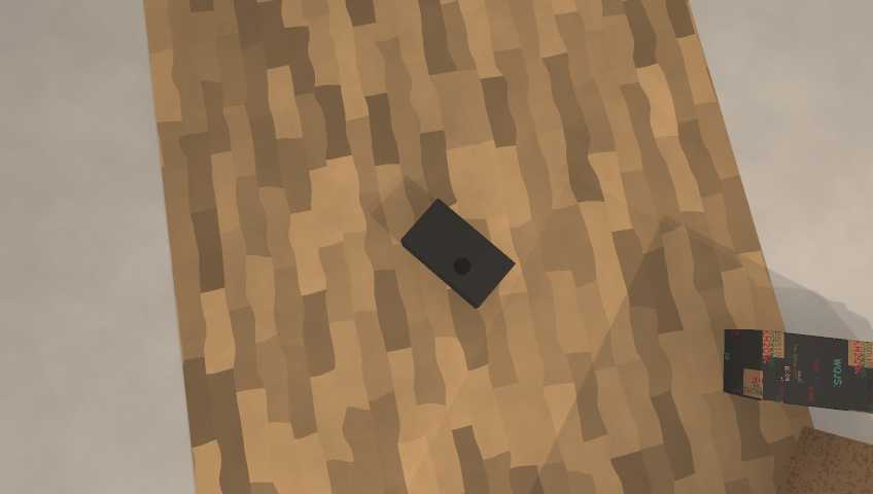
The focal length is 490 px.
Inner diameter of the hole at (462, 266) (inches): 0.4
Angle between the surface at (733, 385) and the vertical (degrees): 0
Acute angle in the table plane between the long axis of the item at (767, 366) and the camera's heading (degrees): 85
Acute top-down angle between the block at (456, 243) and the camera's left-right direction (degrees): 41
